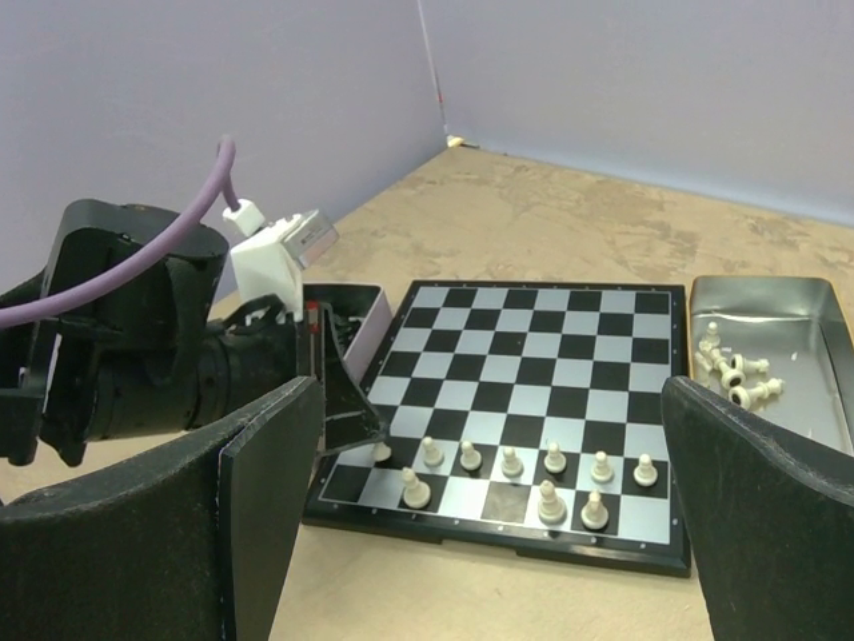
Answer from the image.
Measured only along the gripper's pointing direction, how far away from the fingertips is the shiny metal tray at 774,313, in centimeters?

25.4 cm

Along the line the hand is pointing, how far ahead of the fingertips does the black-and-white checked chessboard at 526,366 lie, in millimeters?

209 mm

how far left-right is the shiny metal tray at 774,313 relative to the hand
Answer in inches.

right 9.9 in

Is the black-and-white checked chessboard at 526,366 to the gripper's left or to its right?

right

